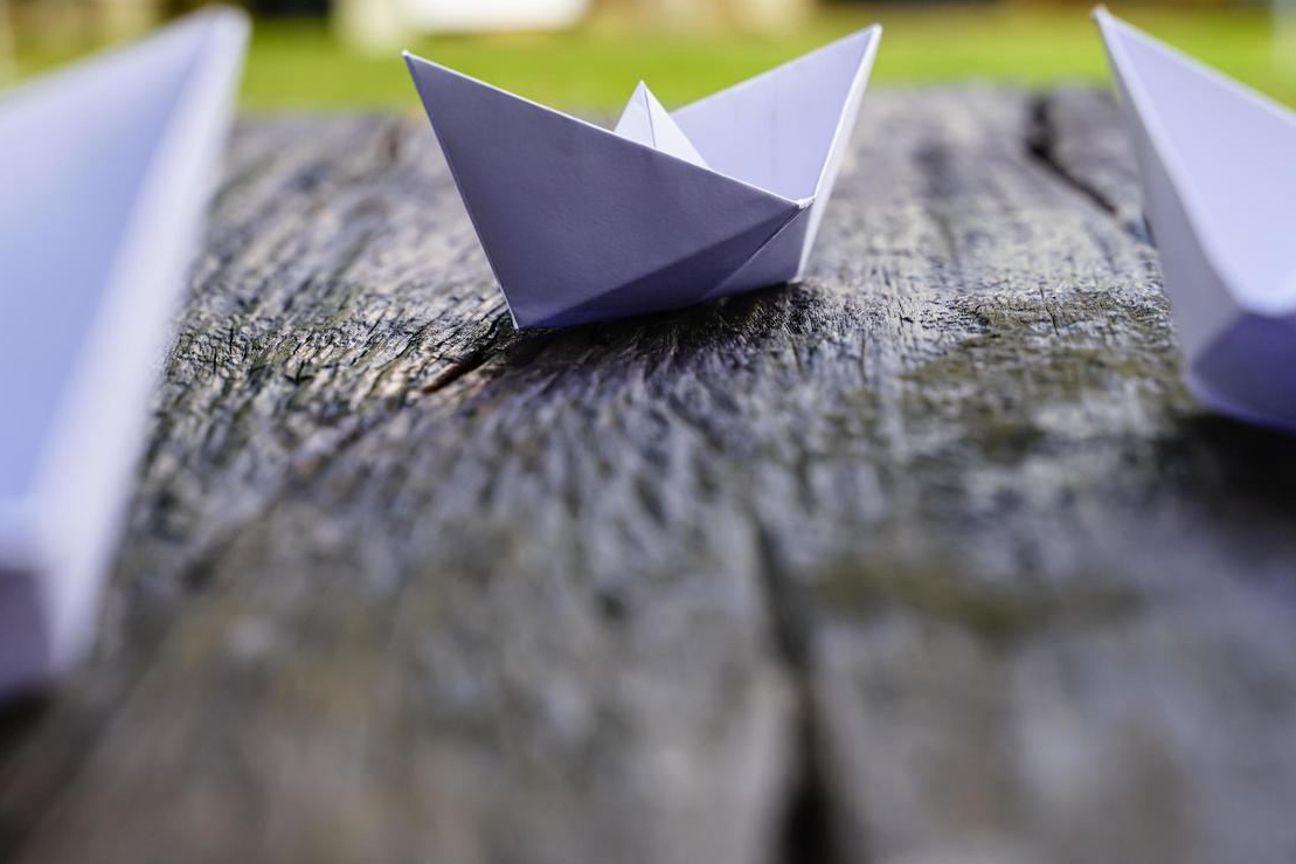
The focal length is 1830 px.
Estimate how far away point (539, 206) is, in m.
0.501
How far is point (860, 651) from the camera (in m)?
0.363
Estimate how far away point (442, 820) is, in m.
0.332
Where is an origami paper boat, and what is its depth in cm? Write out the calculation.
Location: (651, 187)
Edge pixels: (470, 211), (843, 156)
Span in pixels = √((843 − 470)² + (211 − 156)²) = 377 px
Actual span ≈ 10.5 cm
Depth = focal length × actual span ÷ span in pixels = 1830 × 10.5 ÷ 377 = 51.0 cm
